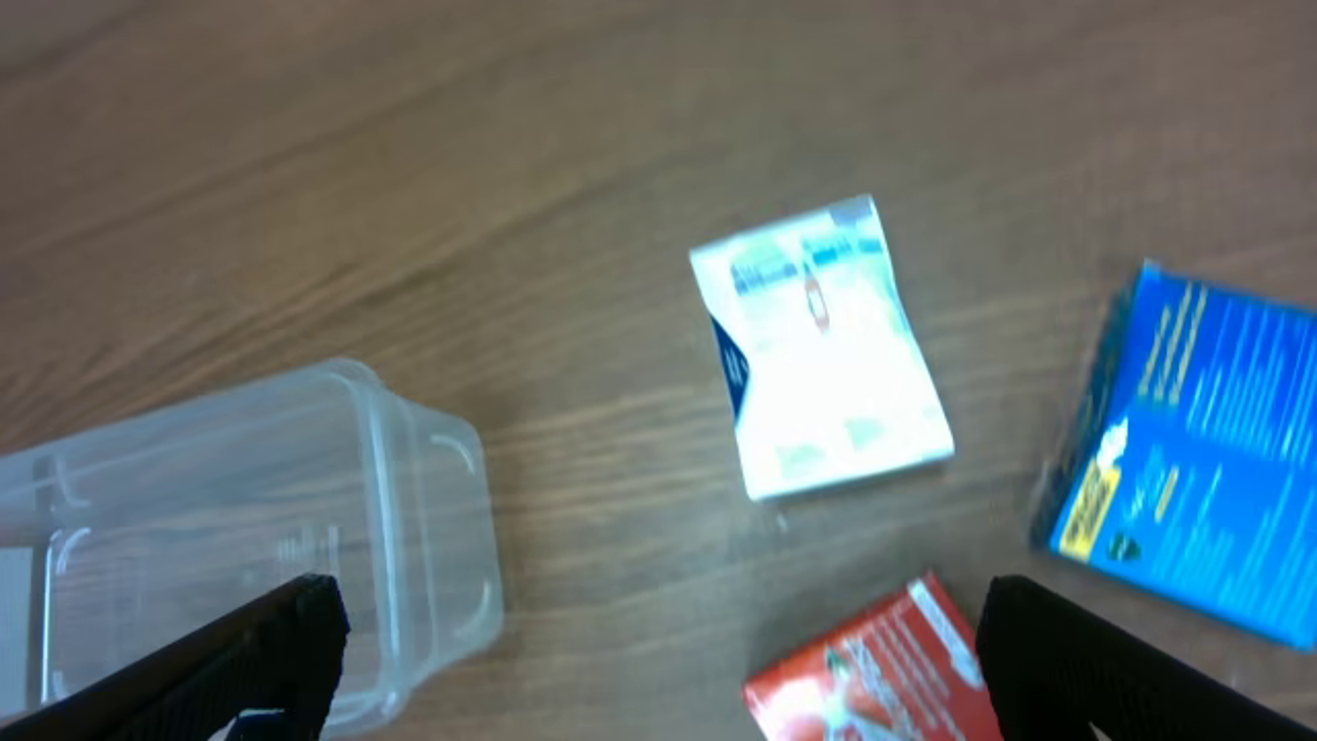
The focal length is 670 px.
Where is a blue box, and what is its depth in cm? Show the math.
Pixel: (1182, 484)
Endpoints: (1170, 595), (1274, 302)
Apparent size = sqrt((1274 - 1170)**2 + (595 - 302)**2) = 311 px
Physical size ~ 11.3 cm
Distance from the camera = focal length * physical size / apparent size = 670 * 11.3 / 311 = 24.3 cm
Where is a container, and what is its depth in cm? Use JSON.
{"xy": [291, 476], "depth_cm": 36.8}
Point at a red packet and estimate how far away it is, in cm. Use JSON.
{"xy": [879, 682], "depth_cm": 24.4}
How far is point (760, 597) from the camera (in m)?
0.291
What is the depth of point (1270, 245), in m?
0.268
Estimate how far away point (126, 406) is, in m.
0.412
